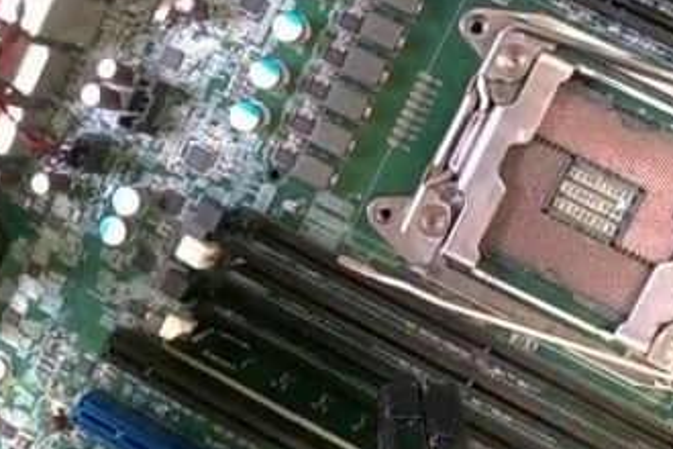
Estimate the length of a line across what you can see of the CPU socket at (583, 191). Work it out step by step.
Real size ≈ 7.5 cm
Edge pixels: (533, 331), (633, 56)
Size in pixels = √((633 − 533)² + (331 − 56)²) = 293 px
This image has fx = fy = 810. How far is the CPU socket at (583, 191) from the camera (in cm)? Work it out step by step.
Depth = focal length × real size ÷ size in pixels = 810 × 7.5 ÷ 293 = 20.7 cm
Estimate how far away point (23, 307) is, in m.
0.235
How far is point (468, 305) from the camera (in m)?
0.214
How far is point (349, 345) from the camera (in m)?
0.220
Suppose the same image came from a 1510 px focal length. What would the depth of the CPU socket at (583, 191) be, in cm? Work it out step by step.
Depth = focal length × real size ÷ size in pixels = 1510 × 7.5 ÷ 293 = 38.7 cm
